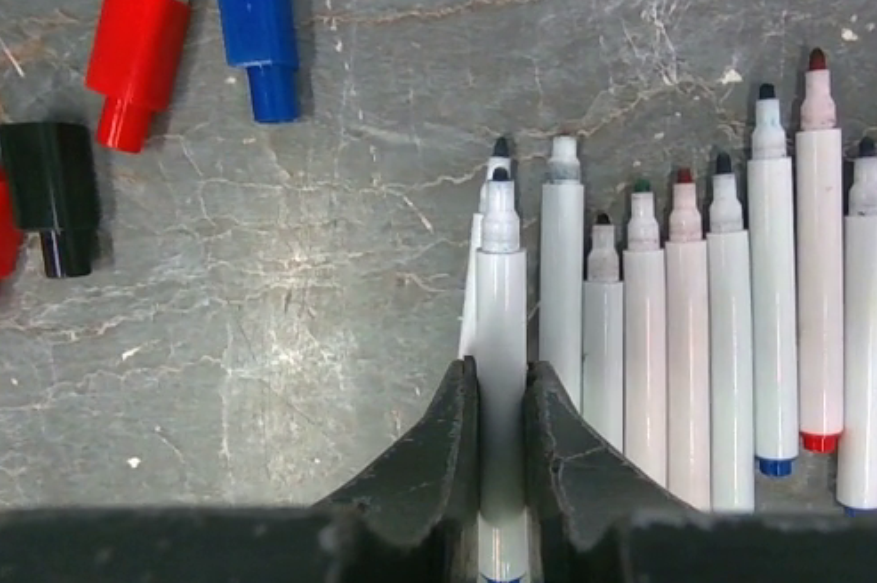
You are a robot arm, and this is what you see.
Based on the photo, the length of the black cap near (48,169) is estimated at 3.3 cm.
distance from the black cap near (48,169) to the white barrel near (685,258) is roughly 13.6 cm
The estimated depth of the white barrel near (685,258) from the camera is 14.9 cm.
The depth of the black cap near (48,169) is 14.4 cm.
